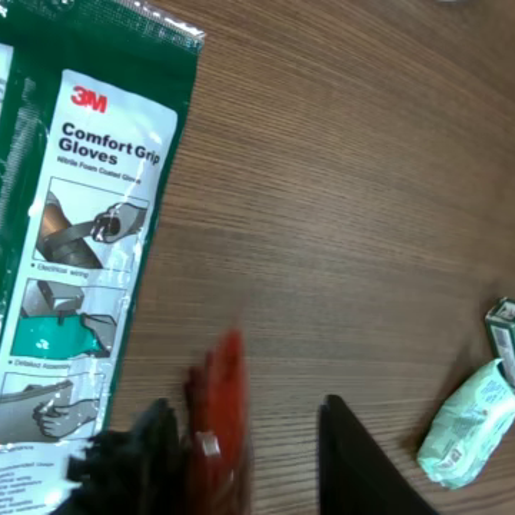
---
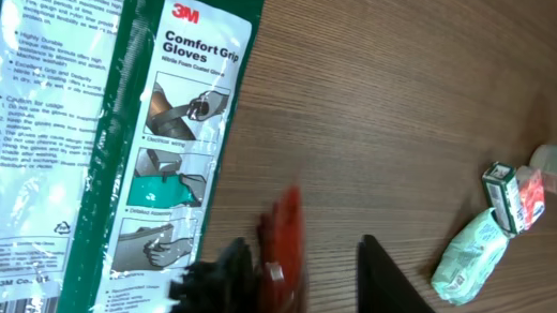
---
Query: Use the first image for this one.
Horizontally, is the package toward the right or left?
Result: right
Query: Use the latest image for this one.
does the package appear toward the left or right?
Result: right
